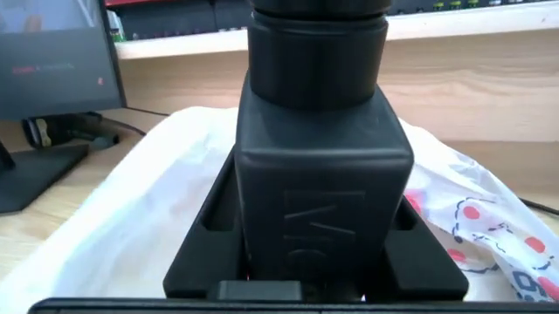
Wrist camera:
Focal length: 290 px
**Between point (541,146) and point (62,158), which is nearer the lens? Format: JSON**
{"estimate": "point (541,146)"}

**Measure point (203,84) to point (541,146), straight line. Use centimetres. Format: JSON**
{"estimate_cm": 49.9}

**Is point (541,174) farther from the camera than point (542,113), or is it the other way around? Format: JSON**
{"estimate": "point (542,113)"}

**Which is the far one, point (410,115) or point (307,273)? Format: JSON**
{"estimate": "point (410,115)"}

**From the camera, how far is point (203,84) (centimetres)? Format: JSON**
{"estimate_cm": 47.0}

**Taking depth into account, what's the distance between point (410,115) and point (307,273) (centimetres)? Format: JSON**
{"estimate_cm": 40.9}

